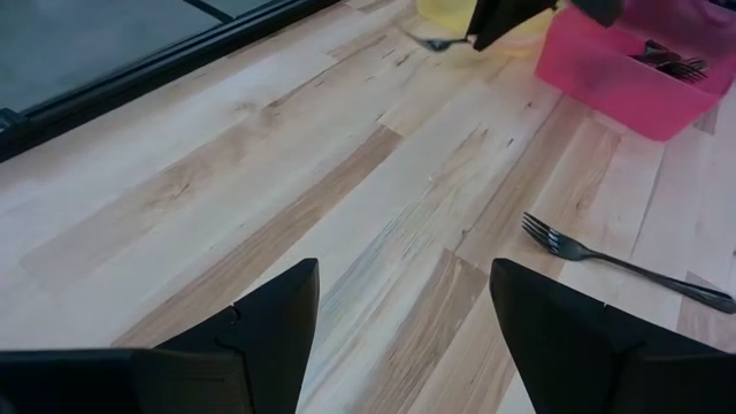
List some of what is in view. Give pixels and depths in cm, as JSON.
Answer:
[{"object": "lone dark fork", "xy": [627, 263], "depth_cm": 30.1}]

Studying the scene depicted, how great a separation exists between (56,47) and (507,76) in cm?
209.1

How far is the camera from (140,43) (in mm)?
1761

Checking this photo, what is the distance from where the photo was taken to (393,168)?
0.340 metres

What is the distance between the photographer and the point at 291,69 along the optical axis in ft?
1.347

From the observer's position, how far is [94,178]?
296mm

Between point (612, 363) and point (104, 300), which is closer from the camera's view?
point (612, 363)

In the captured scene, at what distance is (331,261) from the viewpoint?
277 millimetres

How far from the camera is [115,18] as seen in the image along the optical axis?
186.0 centimetres

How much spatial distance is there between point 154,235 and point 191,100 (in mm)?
156

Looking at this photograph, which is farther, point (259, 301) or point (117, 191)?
point (117, 191)

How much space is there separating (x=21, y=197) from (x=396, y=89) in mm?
343

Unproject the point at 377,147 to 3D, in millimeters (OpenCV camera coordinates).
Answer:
(6, -59, 353)

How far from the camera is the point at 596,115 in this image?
0.424 m

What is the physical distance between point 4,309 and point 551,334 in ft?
1.018

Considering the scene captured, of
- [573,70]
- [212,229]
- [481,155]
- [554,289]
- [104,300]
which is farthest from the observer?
[573,70]

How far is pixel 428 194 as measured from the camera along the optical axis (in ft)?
1.066

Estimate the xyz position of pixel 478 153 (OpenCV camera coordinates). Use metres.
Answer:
(0.105, -0.056, 0.364)
